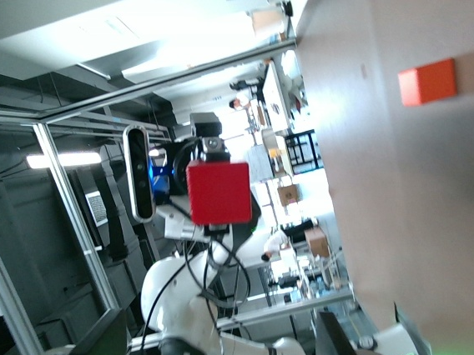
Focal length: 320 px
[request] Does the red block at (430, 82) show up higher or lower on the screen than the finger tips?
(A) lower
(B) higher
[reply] (B) higher
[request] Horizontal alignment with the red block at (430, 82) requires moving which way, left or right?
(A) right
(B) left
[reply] (A) right
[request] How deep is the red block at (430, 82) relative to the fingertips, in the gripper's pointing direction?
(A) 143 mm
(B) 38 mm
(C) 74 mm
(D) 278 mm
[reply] (D) 278 mm
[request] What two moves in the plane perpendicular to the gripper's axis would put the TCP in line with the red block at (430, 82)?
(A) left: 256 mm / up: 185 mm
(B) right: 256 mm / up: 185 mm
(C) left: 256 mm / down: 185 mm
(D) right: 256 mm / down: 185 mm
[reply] (B) right: 256 mm / up: 185 mm
